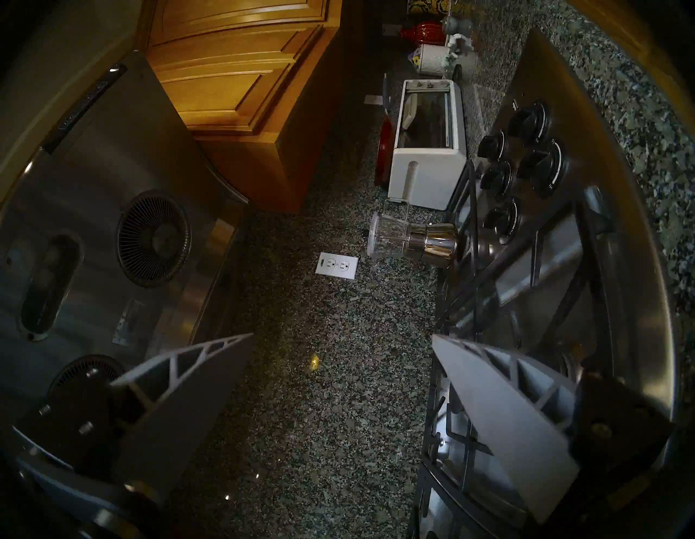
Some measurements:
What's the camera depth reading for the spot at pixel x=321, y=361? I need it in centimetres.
64.3cm
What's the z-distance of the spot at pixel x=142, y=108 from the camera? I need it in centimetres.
44.8cm
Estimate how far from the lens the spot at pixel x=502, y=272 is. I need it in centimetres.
33.1cm
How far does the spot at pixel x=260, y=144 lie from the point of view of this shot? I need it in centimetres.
60.4cm
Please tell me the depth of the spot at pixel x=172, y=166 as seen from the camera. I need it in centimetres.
56.4cm
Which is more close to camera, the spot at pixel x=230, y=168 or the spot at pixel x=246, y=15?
the spot at pixel x=230, y=168
